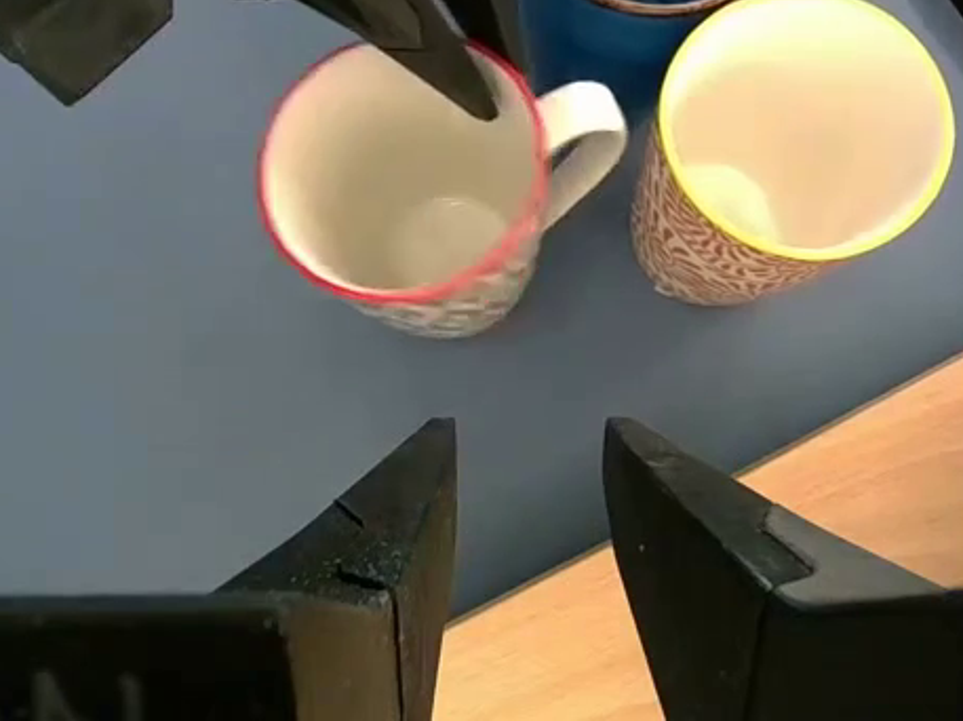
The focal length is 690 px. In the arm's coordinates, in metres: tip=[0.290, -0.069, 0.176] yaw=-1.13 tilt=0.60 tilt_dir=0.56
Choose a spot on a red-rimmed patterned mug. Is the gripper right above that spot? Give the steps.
Red-rimmed patterned mug: at (407, 190)
Where the gripper would land: (543, 489)
Error right in the picture ≈ -0.052 m
Error up in the picture ≈ 0.114 m
Picture right, in the arm's axes = (cos(yaw), sin(yaw)) = (cos(-1.13), sin(-1.13)) = (0.427, -0.904)
Picture up, in the arm's axes = (-sin(yaw), cos(yaw)) = (0.904, 0.427)
Move = error right × picture right + error up × picture up = -0.052 × (0.427, -0.904) + 0.114 × (0.904, 0.427) = (0.081, 0.096) m
New position = tip + move = (0.290, -0.069) + (0.081, 0.096) = (0.371, 0.027) m
Distance to move = √(0.081² + 0.096²) = 0.126 m
Lined up (within 0.02 m)? 0.126 ≥ 0.02, so no
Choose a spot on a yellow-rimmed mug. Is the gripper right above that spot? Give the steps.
Yellow-rimmed mug: at (791, 142)
Where the gripper would land: (543, 489)
Error right in the picture ≈ 0.094 m
Error up in the picture ≈ 0.127 m
Picture right, in the arm's axes = (cos(yaw), sin(yaw)) = (cos(-1.13), sin(-1.13)) = (0.427, -0.904)
Picture up, in the arm's axes = (-sin(yaw), cos(yaw)) = (0.904, 0.427)
Move = error right × picture right + error up × picture up = 0.094 × (0.427, -0.904) + 0.127 × (0.904, 0.427) = (0.155, -0.031) m
New position = tip + move = (0.290, -0.069) + (0.155, -0.031) = (0.445, -0.100) m
Distance to move = √(0.155² + (-0.031)²) = 0.158 m
Lined up (within 0.02 m)? 0.158 ≥ 0.02, so no
